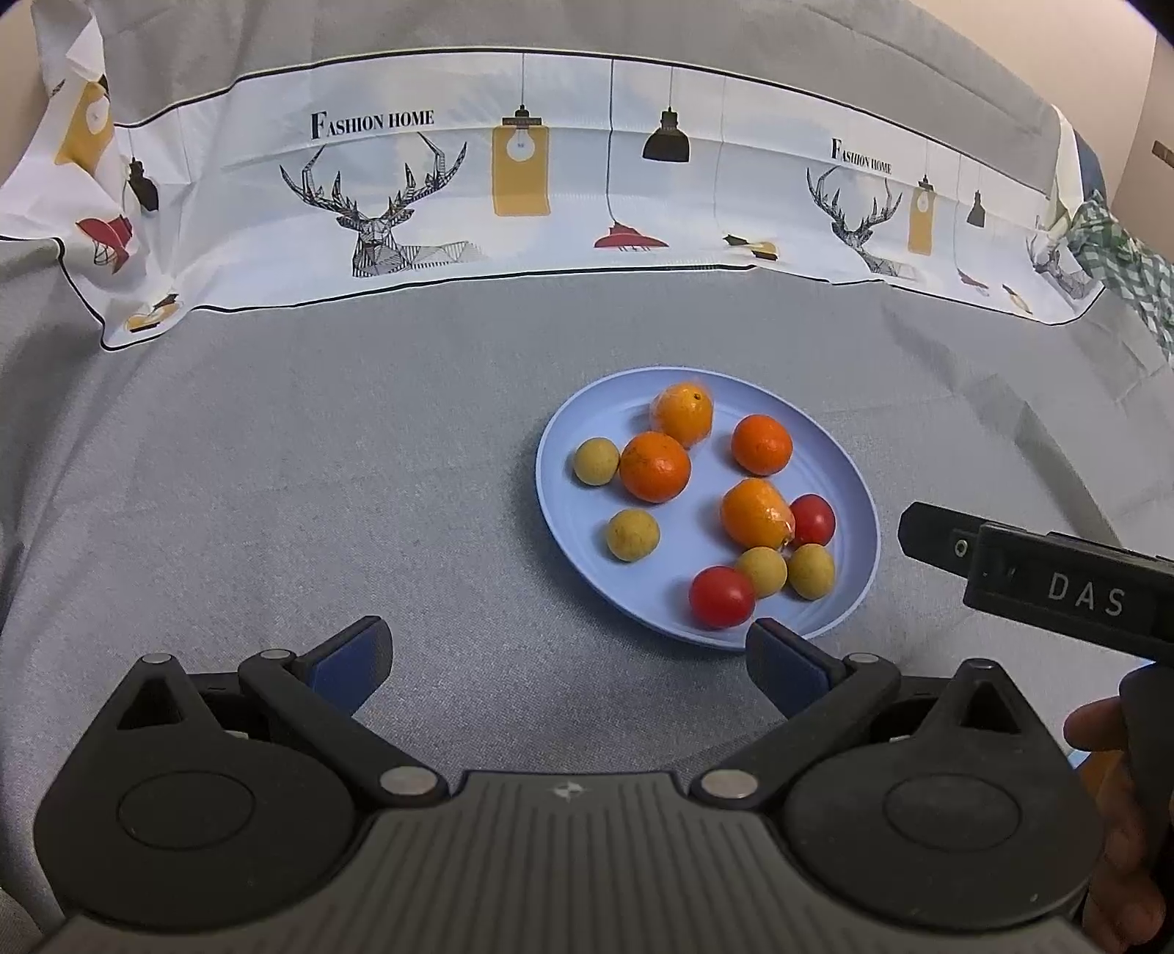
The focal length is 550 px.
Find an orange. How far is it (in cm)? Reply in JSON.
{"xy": [654, 465], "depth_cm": 28.4}
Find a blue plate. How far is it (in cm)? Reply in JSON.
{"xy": [650, 591], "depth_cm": 26.5}
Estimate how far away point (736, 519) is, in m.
0.278
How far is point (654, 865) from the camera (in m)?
0.047
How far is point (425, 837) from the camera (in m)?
0.050
